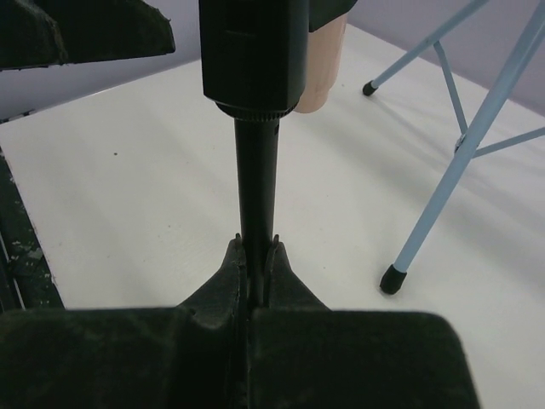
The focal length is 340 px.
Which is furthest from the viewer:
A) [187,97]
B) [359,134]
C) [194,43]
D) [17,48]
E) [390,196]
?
[194,43]

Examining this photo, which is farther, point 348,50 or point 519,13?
point 348,50

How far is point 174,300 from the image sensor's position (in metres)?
0.32

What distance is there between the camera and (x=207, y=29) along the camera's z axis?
0.224ft

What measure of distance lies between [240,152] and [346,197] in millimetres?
336

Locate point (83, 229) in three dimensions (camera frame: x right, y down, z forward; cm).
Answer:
(-21.5, 2.6, 37.2)

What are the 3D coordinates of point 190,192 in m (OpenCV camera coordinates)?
(-0.104, -0.016, 0.411)

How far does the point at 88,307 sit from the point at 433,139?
1.601ft

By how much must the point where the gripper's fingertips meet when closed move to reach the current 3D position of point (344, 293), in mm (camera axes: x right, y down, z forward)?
(75, 67, 182)

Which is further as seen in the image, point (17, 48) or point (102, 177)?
point (102, 177)

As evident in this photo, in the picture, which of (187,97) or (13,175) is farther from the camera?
(187,97)

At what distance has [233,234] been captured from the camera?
0.37 meters

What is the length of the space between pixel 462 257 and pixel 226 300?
0.35 m

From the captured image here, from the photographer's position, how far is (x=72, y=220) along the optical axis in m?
0.38

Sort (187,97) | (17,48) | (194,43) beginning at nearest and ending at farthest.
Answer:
(17,48), (187,97), (194,43)

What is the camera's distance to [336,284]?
1.106ft

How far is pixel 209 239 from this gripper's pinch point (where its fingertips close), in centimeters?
22.9

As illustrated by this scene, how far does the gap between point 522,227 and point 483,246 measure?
64 mm

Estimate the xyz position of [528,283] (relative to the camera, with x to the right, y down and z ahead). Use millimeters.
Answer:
(263, 80, 343)

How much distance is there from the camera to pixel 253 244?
11.8 centimetres

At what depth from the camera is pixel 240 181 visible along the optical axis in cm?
10.1

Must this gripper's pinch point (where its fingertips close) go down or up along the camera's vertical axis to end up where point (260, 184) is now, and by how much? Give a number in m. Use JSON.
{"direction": "up", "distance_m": 0.026}

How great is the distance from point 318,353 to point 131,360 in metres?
0.02

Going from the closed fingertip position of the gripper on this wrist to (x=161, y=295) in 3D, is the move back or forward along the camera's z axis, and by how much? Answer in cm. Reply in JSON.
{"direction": "forward", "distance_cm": 17.6}

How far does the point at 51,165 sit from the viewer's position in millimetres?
435

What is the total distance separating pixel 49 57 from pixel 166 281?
274mm

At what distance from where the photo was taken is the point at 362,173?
1.450ft
